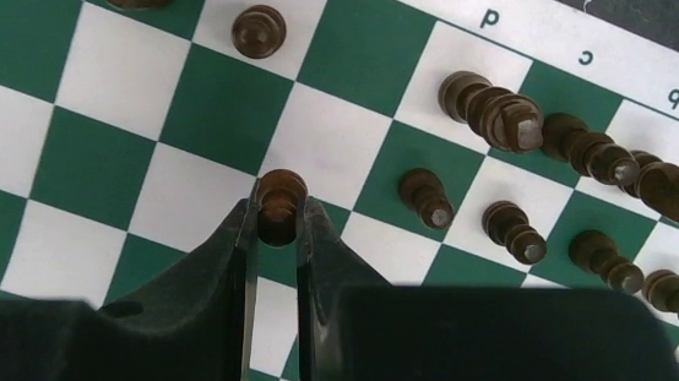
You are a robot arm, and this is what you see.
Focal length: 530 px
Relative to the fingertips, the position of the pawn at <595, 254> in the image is lower.
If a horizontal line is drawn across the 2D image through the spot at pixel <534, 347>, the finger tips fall above it.
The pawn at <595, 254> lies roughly 12.3 cm from the fingertips.
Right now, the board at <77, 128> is 8.3 cm from the gripper tips.
